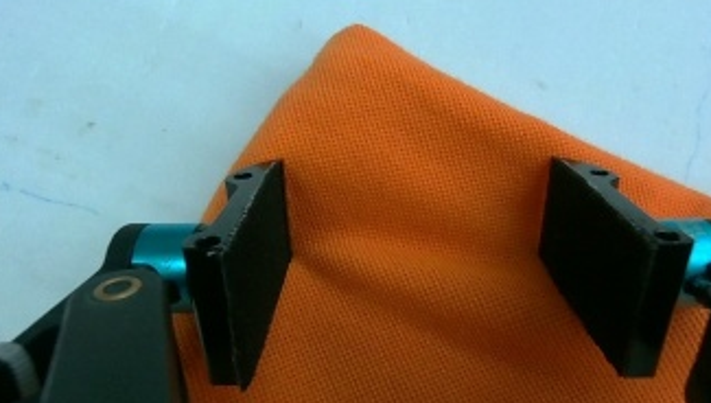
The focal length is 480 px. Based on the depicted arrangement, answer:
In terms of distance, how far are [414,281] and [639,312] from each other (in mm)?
42

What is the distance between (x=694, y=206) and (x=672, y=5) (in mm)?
77

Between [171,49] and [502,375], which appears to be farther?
[171,49]

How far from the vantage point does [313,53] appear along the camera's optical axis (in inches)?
5.38

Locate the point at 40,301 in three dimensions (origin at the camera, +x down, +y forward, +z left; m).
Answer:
(0.023, 0.111, 0.072)

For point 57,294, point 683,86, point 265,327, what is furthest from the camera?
point 683,86

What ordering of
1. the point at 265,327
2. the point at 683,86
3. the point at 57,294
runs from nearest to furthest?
the point at 265,327 < the point at 57,294 < the point at 683,86

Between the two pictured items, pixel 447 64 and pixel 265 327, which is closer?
pixel 265 327

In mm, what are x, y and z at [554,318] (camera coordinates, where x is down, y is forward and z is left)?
(24, 94, -41)

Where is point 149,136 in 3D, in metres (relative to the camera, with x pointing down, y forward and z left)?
(-0.017, 0.127, 0.053)

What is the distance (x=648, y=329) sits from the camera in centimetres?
7.3

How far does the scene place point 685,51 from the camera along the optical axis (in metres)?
0.14

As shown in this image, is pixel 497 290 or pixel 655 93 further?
pixel 655 93

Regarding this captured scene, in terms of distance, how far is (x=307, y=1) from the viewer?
143 millimetres

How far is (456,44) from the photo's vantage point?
13.7 centimetres

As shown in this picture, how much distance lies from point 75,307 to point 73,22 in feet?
0.35

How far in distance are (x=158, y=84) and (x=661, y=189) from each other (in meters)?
0.13

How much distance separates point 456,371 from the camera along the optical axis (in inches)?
3.68

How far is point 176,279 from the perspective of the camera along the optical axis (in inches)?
3.09

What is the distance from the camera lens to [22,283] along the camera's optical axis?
11.3cm

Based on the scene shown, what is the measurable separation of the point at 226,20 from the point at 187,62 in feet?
0.06

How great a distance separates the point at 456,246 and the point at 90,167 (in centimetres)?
9.3

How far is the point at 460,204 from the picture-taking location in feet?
0.33
